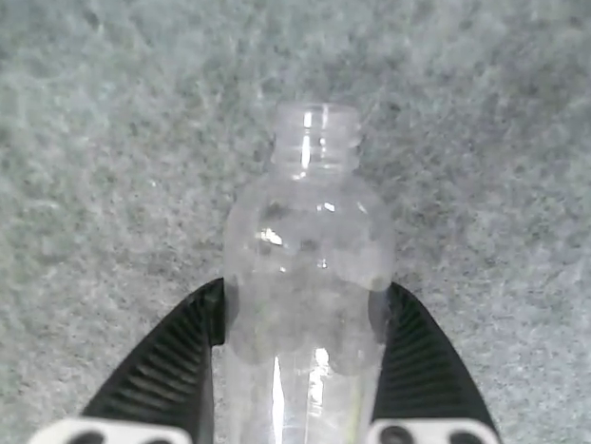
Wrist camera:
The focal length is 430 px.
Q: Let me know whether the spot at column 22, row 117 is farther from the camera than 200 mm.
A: Nope
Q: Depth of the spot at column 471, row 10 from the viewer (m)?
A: 0.088
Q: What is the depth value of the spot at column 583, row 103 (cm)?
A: 9.4
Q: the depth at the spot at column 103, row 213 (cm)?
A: 11.4
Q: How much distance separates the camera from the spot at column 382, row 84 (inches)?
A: 3.8
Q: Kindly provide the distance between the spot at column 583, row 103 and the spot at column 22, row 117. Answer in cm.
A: 13.0
